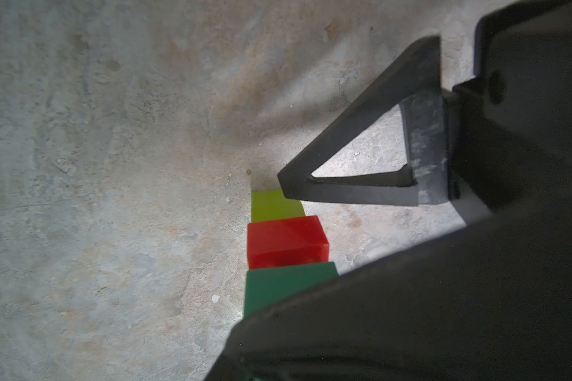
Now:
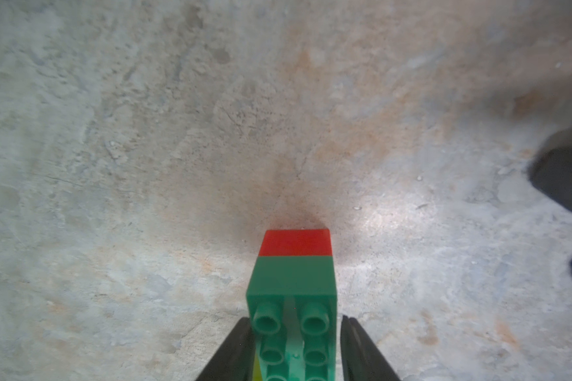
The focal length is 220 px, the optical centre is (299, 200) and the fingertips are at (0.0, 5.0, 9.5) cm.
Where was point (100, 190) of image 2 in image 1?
[65, 202]
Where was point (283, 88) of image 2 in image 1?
[168, 74]
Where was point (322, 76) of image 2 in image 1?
[191, 56]
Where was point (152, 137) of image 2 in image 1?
[87, 145]
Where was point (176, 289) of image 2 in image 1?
[159, 259]
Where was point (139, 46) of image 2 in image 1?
[47, 77]
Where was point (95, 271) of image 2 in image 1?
[89, 271]
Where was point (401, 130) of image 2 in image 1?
[263, 76]
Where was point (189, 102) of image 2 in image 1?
[104, 107]
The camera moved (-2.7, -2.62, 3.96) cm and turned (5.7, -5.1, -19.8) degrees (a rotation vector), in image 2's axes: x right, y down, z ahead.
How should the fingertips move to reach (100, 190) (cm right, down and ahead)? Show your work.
Match in image 1: (65, 202)
Lens distortion: small
Without the rotation = (65, 202) rotated by (-5.7, 5.1, 19.8) degrees = (113, 153)
Parallax in y = 153 - 190 = -37 px
Pixels from centre = 153 - 200 = -47 px
Depth = (focal length × move down - pixels from centre × move ahead) / parallax = (220 × (-2.62) - (-47) × 3.96) / (-37) = (-576.4 - (-186.12)) / (-37) = -390.28 / (-37) = 10.5 cm
Right of the camera = (x - centre x) × depth / focal length = (100 - 299) × 10.5 / 220 = -9.5 cm
Down from the camera = (y - centre y) × depth / focal length = (190 - 200) × 10.5 / 220 = -0.5 cm
From the fingertips = (right, down, depth) - fingertips = (-9.5, -0.5, 10.5) - (0.0, 5.0, 9.5) = (-9.5, -5.5, 1.0) cm
Between the fingers? no
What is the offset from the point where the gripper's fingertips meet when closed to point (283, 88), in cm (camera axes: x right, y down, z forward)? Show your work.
Match in image 1: (168, 74)
Lens distortion: small, but non-square pixels can throw off triangulation
Depth by eye ≈ 8.0 cm
Right of the camera ≈ -0.6 cm
Down from the camera ≈ -3.8 cm
From the fingertips = (right, down, depth) - fingertips = (-0.6, -3.8, 8.0) - (0.0, 5.0, 9.5) = (-0.6, -8.8, -1.5) cm
Between the fingers? no
